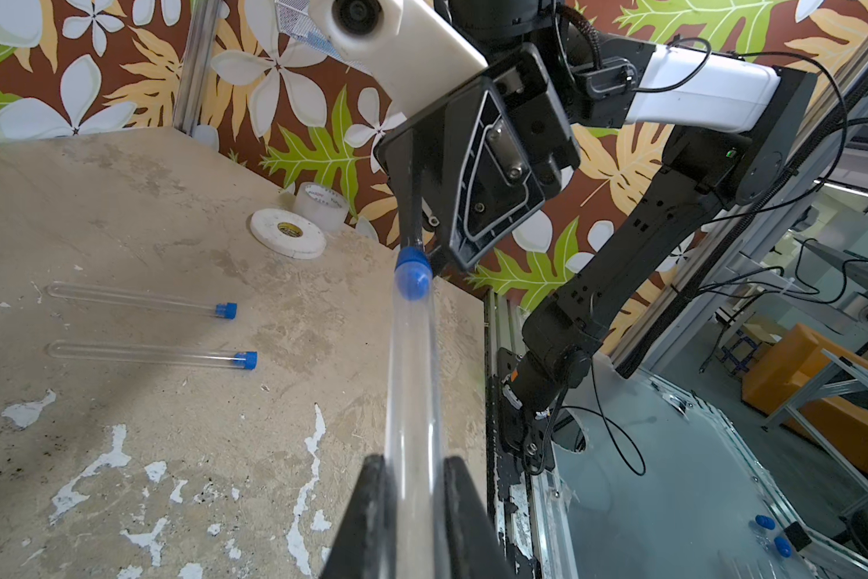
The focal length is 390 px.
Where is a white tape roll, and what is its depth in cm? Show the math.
Location: (284, 230)
Opposite edges: (250, 219), (324, 247)
Apparent size = sqrt((324 - 250)^2 + (247 - 219)^2) = 79 px
Actual size ≈ 12.0 cm
Depth = focal length * actual size / apparent size = 390 * 12.0 / 79 = 59.2 cm
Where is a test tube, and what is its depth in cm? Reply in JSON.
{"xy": [91, 293], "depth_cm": 38.0}
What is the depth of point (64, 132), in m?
0.604
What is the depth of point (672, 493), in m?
0.558
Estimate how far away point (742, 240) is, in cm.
69.9
